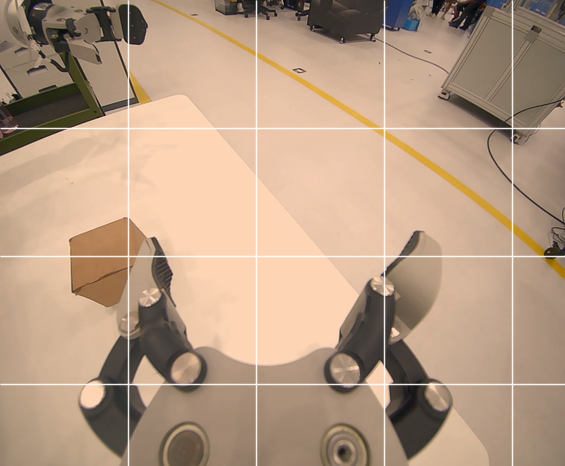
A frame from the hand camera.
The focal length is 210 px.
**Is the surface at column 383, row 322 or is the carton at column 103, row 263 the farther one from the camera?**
Of the surface at column 383, row 322 and the carton at column 103, row 263, the camera is farther from the carton at column 103, row 263.

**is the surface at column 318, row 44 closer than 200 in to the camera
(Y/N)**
Y.

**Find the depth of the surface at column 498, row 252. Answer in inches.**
By my estimate, the surface at column 498, row 252 is 45.2 in from the camera.

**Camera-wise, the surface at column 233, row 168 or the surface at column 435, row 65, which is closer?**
Between the surface at column 233, row 168 and the surface at column 435, row 65, the one closer to the camera is the surface at column 233, row 168.

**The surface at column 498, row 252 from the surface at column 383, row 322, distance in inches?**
The surface at column 498, row 252 and the surface at column 383, row 322 are 65.7 in apart.

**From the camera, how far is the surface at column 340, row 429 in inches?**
From where the picture was taken, the surface at column 340, row 429 is about 1.8 in away.

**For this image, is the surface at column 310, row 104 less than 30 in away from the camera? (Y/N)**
N.

